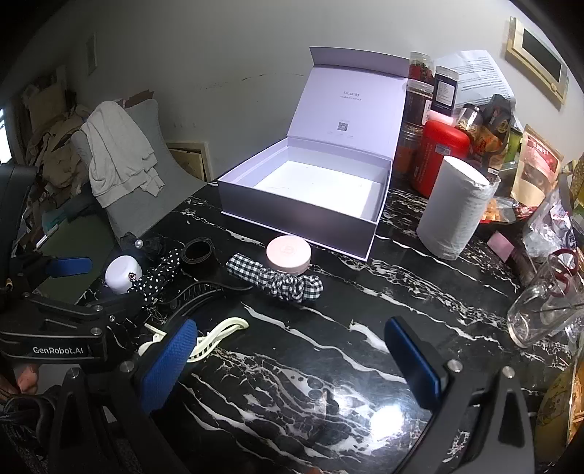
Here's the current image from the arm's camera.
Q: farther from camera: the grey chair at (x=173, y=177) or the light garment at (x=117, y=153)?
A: the grey chair
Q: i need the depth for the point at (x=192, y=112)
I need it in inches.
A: 30.6 in
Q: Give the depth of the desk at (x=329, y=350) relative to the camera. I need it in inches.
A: 7.5 in
